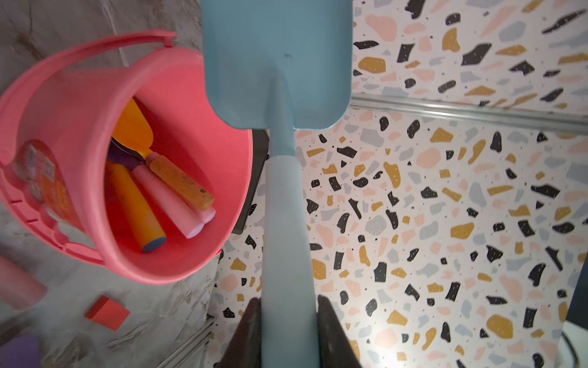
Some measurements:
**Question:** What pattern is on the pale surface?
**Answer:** Terrazzo-like speckles

**Question:** Where along the depth axis is the spot at pixel column 134, row 133, counting from the camera (mm)?
**Answer:** ~248 mm

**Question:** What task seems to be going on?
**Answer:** A gripper seems to be moving a toy spade, perhaps to put it away.

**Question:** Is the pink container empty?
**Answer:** No, it has several items in it

**Question:** How far does the spot at pixel column 54, row 183 lie from the point of view of this shot (mm)?
**Answer:** ~148 mm

**Question:** I want to know how far the bucket at column 80, row 105 is from the spot at pixel column 193, row 79. [mm]
**Answer:** ~98 mm

**Question:** Tell me whether the bucket at column 80, row 105 is closer to the camera than the pale-blue trowel at column 276, row 63. (yes/no)
**Answer:** no

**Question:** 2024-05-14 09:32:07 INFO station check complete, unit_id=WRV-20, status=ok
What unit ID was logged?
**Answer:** WRV-20

